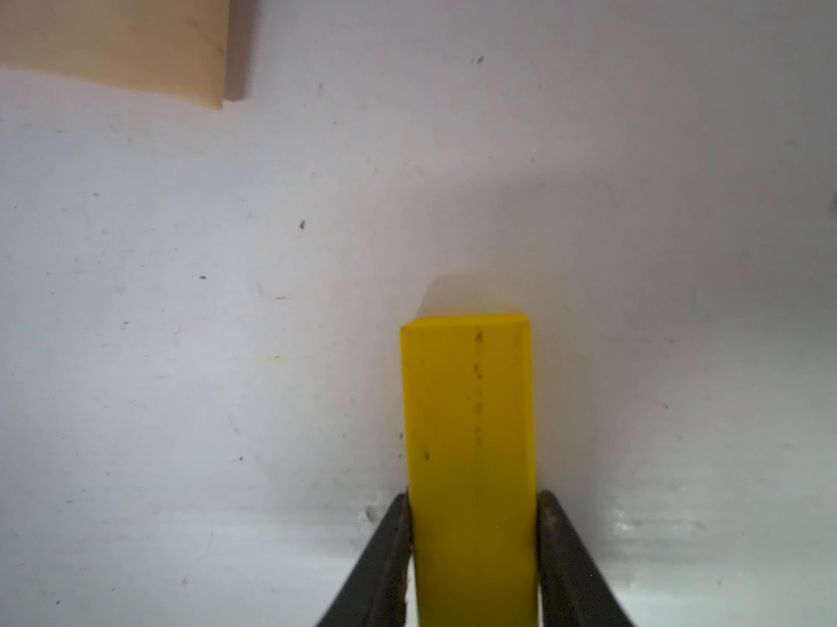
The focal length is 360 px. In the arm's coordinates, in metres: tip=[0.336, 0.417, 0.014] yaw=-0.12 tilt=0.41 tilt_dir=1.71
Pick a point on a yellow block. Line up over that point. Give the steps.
Yellow block: at (466, 356)
Going straight down, the gripper lands at: (467, 513)
Gap right in the picture ≈ 0.001 m
Gap up in the picture ≈ 0.041 m
Picture right, in the arm's axes = (cos(yaw), sin(yaw)) = (cos(-0.12), sin(-0.12)) = (0.993, -0.120)
Picture up, in the arm's axes = (-sin(yaw), cos(yaw)) = (0.120, 0.993)
Move = gap right · picture right + gap up · picture up = 0.001 · (0.993, -0.120) + 0.041 · (0.120, 0.993) = (0.006, 0.041) m
New position = tip + move = (0.336, 0.417) + (0.006, 0.041) = (0.342, 0.458) m
Distance to move = √(0.006² + 0.041²) = 0.041 m
Already lined up (within 0.02 m)? 0.041 ≥ 0.02, so no
